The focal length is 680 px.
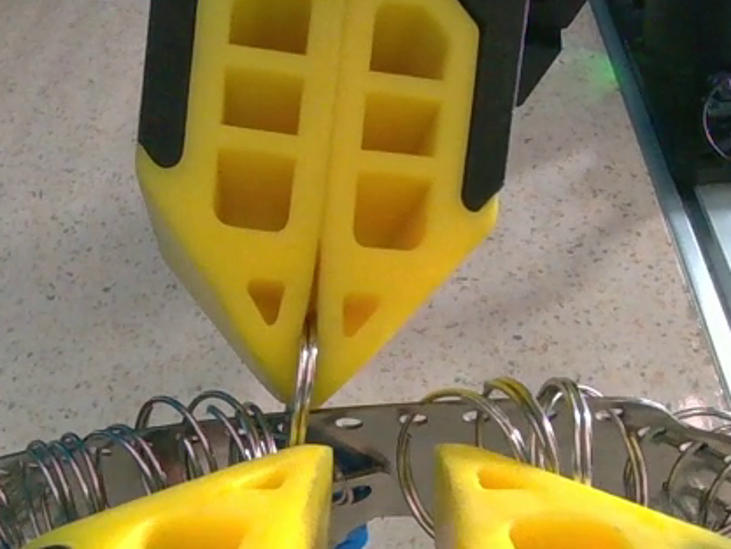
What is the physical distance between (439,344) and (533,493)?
236 millimetres

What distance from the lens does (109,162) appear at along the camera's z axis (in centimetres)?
42.6

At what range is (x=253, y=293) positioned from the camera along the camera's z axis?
0.092m

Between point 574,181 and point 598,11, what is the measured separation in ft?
0.519

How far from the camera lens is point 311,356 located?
0.305 ft

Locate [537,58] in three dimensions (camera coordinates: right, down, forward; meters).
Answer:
(0.037, -0.046, 0.142)

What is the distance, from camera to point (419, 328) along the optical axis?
1.047 feet

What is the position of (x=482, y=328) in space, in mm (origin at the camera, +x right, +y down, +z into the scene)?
(54, 24, 314)

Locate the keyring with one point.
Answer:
[307, 379]

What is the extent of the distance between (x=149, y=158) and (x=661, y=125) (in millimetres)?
341

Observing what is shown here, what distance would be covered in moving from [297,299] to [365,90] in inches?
1.16

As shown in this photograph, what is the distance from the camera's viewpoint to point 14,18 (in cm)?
56.0

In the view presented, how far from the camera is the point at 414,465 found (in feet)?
0.338

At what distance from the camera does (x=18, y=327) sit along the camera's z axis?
0.358 meters

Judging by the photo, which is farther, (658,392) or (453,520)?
(658,392)

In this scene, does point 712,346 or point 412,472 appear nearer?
point 412,472

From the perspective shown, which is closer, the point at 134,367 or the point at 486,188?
the point at 486,188

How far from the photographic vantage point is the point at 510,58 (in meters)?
0.094
